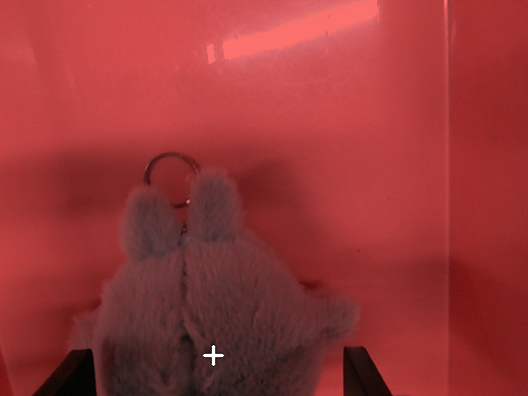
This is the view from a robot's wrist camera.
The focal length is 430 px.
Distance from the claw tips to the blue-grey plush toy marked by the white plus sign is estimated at 29 millimeters.
